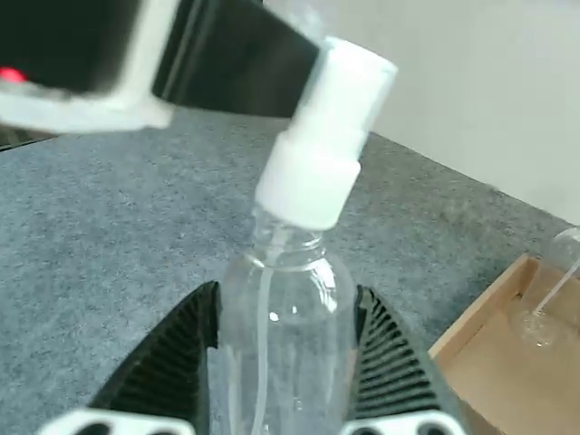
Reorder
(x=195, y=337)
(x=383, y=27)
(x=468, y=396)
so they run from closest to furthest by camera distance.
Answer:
(x=195, y=337)
(x=468, y=396)
(x=383, y=27)

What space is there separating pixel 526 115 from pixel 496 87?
44mm

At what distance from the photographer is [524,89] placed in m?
0.421

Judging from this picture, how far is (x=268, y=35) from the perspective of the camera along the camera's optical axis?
0.381ft

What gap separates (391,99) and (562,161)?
220 mm

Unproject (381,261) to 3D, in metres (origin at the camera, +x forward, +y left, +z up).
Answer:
(0.377, -0.074, -0.040)

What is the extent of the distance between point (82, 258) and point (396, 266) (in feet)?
0.932

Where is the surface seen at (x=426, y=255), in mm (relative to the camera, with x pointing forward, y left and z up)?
(385, -118, -35)

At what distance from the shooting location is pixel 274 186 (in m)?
0.118

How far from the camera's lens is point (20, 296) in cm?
33.5

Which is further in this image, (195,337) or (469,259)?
(469,259)

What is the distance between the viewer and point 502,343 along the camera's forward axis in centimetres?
30.7

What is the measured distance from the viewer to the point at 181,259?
37.3 centimetres

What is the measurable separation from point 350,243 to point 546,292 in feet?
0.542

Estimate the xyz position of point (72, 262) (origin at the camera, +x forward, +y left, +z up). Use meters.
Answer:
(0.368, 0.204, -0.040)

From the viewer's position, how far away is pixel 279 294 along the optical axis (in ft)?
0.411

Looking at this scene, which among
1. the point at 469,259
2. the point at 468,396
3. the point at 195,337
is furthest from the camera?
the point at 469,259

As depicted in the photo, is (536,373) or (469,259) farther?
(469,259)

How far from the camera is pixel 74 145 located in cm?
54.2

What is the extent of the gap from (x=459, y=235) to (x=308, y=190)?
1.090 ft

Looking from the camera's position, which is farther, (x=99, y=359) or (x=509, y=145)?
(x=509, y=145)

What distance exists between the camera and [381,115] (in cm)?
57.1

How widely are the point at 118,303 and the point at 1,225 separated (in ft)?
0.586
